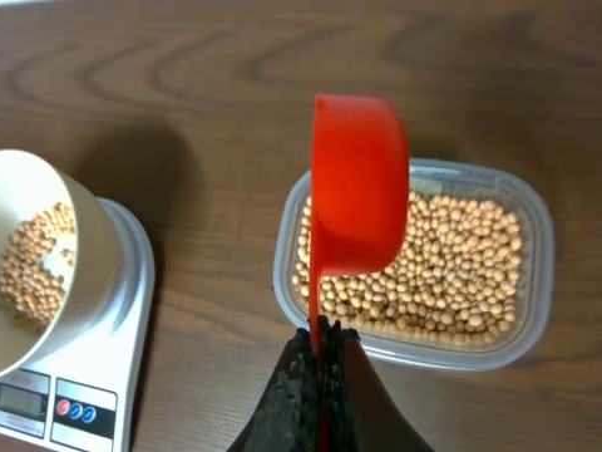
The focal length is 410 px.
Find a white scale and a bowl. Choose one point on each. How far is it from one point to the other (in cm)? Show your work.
White scale: pixel (59, 402), depth ≈ 35.0 cm
Bowl: pixel (6, 186), depth ≈ 33.1 cm
Gap in the image plane ≈ 18.8 cm
Depth gap = 35.0 − 33.1 = 1.9 cm
Straight-line distance = √(gap in the image plane² + depth gap²) = √(18.8² + 1.9²) = 18.9 cm
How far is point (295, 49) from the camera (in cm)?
37.7
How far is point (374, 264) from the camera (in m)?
0.10
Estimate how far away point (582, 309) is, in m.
0.28
